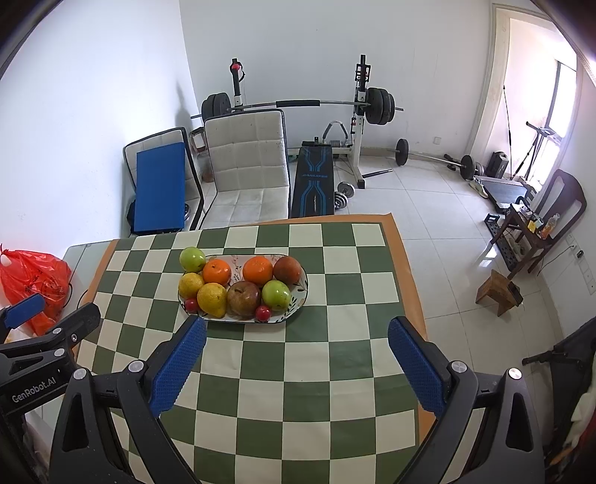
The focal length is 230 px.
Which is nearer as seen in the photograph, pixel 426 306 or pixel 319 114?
pixel 426 306

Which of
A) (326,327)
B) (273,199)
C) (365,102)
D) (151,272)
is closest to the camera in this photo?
(326,327)

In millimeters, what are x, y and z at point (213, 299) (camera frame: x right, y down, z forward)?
(-151, 86, 397)

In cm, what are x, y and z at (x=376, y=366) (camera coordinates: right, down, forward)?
(14.7, 20.8, 36.5)

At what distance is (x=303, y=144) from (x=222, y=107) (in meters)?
0.811

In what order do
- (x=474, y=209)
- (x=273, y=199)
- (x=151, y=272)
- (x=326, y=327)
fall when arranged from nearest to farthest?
(x=326, y=327) → (x=151, y=272) → (x=273, y=199) → (x=474, y=209)

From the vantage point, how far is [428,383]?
6.7 centimetres

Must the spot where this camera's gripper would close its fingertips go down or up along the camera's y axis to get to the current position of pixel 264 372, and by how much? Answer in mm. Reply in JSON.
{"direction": "down", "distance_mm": 178}

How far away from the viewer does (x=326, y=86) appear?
165.6 cm

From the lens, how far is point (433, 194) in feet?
5.989

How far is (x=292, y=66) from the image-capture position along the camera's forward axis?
1.502 m

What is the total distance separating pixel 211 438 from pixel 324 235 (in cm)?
51.2

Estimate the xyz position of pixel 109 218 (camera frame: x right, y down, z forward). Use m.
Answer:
(-0.955, -0.178, 0.880)

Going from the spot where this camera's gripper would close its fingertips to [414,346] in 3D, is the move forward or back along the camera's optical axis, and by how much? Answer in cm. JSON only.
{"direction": "back", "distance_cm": 4.6}

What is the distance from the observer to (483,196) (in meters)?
1.810

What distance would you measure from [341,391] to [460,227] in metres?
1.844

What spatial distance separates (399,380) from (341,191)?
62.52 inches

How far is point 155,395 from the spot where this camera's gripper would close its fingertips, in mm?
88

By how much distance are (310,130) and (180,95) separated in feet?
4.150

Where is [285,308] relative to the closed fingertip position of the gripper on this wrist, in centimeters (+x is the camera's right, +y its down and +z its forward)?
(-1.9, 6.6, 28.7)

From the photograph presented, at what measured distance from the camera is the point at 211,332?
41.9 centimetres

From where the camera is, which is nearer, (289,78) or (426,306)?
(426,306)

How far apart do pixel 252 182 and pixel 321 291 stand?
875 millimetres

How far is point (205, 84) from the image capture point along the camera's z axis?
158.8 centimetres

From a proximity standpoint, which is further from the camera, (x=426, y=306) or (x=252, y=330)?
(x=426, y=306)

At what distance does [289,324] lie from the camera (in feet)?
1.404

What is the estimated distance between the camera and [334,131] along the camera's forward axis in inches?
77.53
